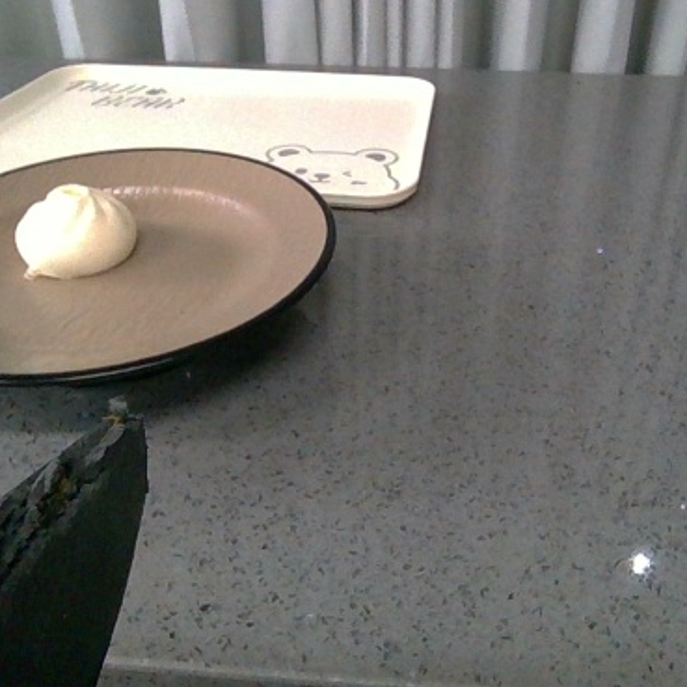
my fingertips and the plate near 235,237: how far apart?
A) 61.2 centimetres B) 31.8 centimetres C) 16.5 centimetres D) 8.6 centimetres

B

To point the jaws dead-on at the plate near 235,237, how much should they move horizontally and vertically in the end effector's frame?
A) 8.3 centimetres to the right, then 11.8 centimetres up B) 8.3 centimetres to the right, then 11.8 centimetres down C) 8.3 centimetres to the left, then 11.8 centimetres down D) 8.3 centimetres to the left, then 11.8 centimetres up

C

